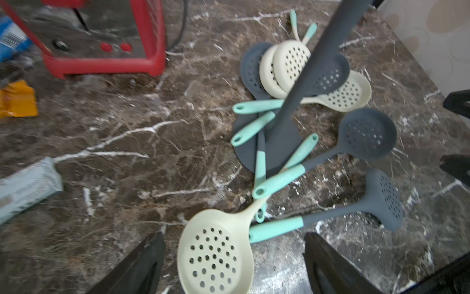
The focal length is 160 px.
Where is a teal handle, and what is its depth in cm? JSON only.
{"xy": [265, 231], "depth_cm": 24.6}
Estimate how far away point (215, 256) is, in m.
0.212
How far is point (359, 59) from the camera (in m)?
0.466
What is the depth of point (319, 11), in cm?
52.1
